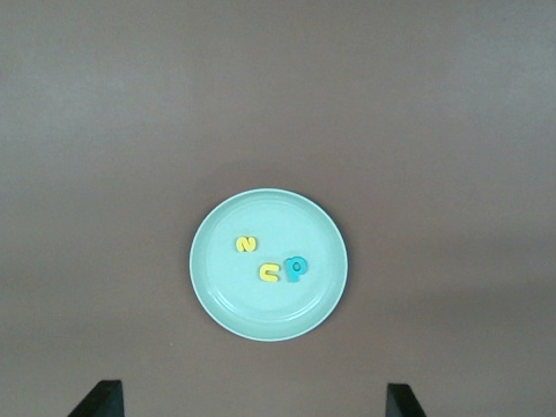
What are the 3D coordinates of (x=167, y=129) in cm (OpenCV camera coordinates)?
(-13.8, -9.8, 56.6)

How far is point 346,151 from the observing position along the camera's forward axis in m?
0.558

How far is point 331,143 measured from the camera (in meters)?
0.558

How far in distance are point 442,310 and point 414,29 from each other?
0.353 m

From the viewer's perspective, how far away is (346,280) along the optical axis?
1.819ft

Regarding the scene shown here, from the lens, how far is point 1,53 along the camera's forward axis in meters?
0.562

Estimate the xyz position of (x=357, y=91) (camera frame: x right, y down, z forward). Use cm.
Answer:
(9.7, -14.1, 54.8)

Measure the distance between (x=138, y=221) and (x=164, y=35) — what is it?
232mm

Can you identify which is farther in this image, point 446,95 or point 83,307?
point 83,307

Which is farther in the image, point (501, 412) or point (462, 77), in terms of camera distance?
point (501, 412)

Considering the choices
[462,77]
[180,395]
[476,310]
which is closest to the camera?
[462,77]

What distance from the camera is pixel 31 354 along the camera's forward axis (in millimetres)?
618

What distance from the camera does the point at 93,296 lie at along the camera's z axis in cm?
60.2

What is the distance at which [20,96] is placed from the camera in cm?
56.9

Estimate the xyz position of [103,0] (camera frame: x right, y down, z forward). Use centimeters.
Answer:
(-20.8, -24.8, 54.8)

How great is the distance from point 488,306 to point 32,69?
2.142 feet

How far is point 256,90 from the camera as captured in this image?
55.4 cm

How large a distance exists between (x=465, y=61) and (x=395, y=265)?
0.859 ft

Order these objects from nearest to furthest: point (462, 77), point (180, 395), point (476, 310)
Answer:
1. point (462, 77)
2. point (476, 310)
3. point (180, 395)

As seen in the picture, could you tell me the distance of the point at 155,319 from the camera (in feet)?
1.976

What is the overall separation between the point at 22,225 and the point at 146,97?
0.238m

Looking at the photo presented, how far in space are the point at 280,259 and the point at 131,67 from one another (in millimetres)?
300

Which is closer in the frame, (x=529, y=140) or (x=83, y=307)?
(x=529, y=140)
